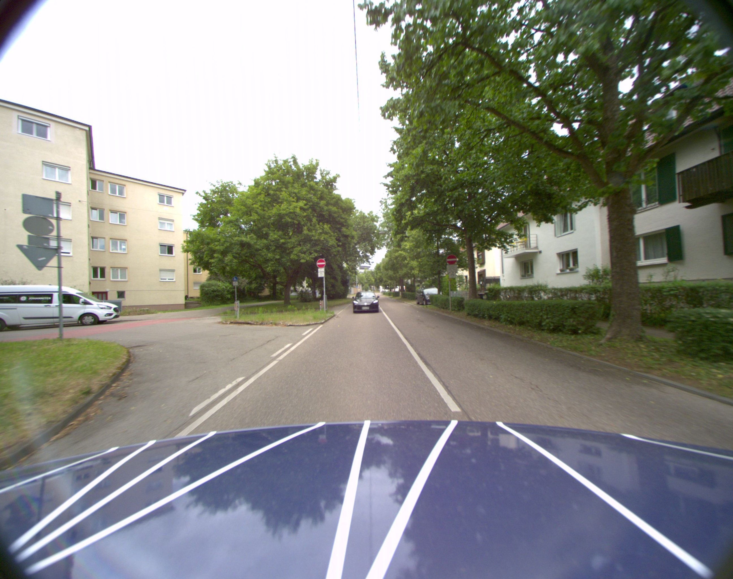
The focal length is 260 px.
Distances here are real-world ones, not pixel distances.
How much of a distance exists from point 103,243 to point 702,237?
145 feet

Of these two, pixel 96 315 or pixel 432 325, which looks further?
pixel 96 315

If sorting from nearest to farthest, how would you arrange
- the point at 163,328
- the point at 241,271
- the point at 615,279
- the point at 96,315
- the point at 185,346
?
1. the point at 615,279
2. the point at 185,346
3. the point at 163,328
4. the point at 96,315
5. the point at 241,271

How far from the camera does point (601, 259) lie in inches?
521

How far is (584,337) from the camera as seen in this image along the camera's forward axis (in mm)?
6099

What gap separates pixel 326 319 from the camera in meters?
13.9

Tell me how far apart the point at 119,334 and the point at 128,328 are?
2.36 meters

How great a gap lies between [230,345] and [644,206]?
58.0 ft

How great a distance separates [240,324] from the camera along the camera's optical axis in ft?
43.4

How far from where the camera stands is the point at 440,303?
56.9ft

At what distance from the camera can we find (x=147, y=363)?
21.7 feet

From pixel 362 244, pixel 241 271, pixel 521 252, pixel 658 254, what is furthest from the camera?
pixel 362 244

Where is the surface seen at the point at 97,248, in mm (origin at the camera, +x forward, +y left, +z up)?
(27117, 28543, 4627)

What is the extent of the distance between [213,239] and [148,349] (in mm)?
10820

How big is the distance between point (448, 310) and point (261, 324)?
428 inches

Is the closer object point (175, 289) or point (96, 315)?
point (96, 315)

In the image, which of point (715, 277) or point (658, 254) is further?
point (658, 254)

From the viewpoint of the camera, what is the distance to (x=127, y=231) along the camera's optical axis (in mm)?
26852

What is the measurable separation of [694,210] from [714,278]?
2.55 meters

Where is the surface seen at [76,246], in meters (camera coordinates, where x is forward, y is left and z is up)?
(20.64, 23.37, 3.64)

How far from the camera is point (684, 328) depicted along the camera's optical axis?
4267 millimetres

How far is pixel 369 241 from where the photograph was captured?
1668 inches

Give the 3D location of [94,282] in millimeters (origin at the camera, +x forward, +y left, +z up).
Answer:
(25068, 26648, 934)
